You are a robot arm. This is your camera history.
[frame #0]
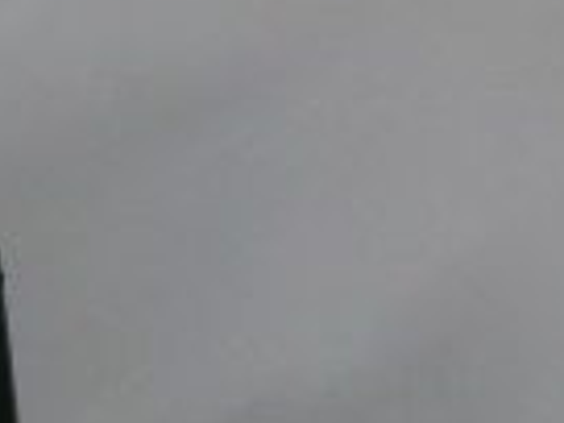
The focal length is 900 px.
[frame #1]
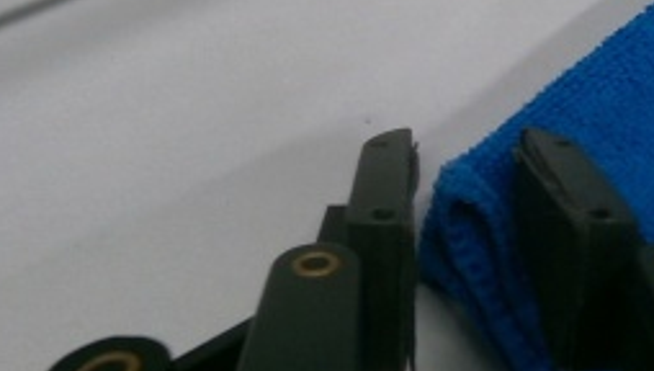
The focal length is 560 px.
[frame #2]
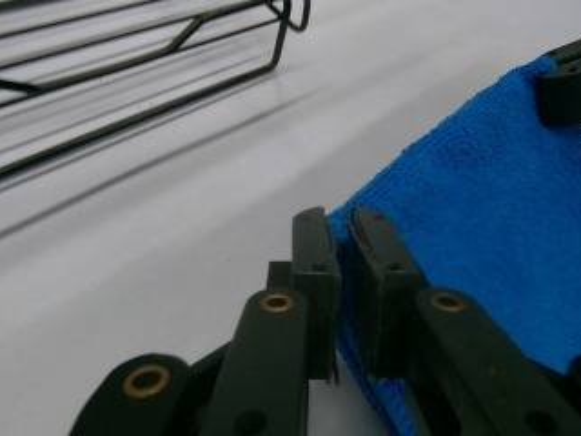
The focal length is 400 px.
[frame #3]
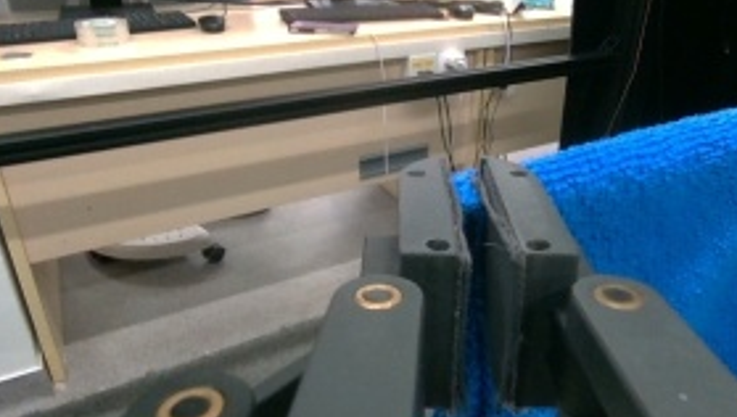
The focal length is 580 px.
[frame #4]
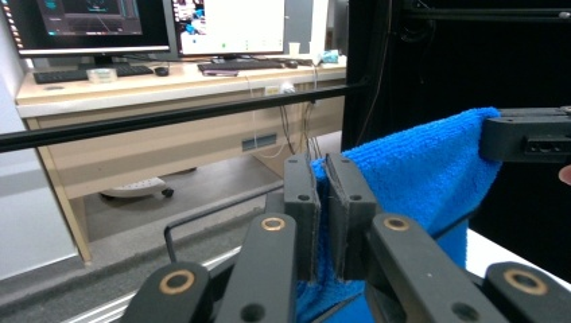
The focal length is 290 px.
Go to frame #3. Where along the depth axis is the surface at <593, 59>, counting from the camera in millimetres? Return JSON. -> {"result_mm": 1275}
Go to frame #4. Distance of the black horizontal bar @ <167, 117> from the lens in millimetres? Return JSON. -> {"result_mm": 923}
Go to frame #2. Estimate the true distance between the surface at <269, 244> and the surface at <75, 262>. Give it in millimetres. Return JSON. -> {"result_mm": 73}
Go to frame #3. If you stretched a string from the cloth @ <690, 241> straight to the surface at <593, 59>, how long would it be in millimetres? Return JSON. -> {"result_mm": 1266}
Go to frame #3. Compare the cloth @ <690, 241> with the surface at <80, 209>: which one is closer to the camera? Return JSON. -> {"result": "cloth @ <690, 241>"}
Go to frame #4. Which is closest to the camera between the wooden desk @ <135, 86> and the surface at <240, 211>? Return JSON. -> {"result": "wooden desk @ <135, 86>"}
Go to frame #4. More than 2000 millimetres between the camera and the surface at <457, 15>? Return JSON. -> {"result": false}
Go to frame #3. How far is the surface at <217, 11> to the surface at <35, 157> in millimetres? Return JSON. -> {"result_mm": 769}
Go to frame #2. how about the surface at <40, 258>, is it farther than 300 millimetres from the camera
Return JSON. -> {"result": false}
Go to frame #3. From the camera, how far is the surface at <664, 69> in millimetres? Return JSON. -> {"result_mm": 1356}
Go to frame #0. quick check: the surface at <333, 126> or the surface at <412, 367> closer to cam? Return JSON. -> {"result": "surface at <412, 367>"}
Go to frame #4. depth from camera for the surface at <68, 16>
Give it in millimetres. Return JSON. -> {"result_mm": 1243}
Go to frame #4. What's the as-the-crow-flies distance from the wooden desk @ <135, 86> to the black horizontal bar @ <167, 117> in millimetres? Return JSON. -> {"result_mm": 345}
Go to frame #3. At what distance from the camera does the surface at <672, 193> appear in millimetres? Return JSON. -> {"result_mm": 131}
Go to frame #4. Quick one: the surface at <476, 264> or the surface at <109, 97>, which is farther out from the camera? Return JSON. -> {"result": "surface at <109, 97>"}
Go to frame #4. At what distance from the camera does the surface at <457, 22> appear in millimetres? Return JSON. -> {"result_mm": 1188}
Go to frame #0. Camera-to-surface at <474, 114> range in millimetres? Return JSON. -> {"result_mm": 187}
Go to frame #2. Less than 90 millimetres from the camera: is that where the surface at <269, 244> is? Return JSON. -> {"result": false}
